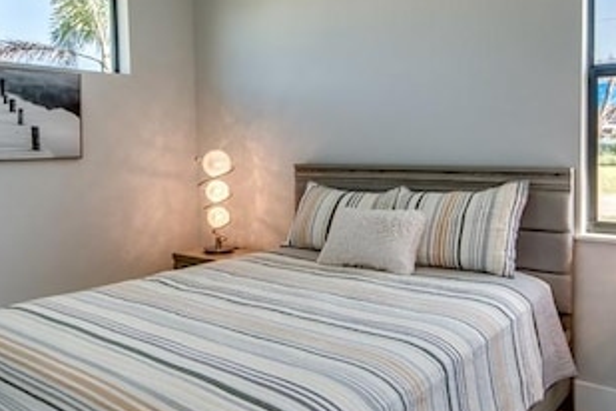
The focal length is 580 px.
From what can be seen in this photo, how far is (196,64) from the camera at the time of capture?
4.28 m

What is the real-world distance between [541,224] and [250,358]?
5.78 ft

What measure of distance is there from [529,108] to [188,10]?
8.47 ft

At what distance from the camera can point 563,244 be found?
2775mm

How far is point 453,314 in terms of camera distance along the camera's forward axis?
2.06 m

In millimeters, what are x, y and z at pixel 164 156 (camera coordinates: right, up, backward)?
(-1040, 359, -4114)

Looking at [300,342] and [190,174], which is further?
[190,174]

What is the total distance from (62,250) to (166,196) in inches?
33.6

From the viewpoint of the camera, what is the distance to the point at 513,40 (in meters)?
2.91

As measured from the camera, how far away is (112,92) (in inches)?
146

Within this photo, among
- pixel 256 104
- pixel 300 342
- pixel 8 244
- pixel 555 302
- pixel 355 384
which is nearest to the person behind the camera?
pixel 355 384

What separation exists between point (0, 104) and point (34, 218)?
692mm

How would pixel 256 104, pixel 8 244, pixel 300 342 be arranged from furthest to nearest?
pixel 256 104
pixel 8 244
pixel 300 342

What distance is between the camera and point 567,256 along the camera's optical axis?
2.78 m

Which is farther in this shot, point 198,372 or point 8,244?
point 8,244

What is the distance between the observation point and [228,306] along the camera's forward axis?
2.15m

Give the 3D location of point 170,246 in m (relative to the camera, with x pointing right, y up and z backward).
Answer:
(-1.01, -0.29, -4.22)

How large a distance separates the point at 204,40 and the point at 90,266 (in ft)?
5.92

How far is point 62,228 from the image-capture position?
139 inches

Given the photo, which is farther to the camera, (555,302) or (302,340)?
(555,302)

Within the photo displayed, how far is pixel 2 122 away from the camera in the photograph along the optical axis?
10.4ft

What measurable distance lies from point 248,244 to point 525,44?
2.23 m

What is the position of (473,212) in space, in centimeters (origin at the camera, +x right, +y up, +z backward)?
(77, -3, -277)
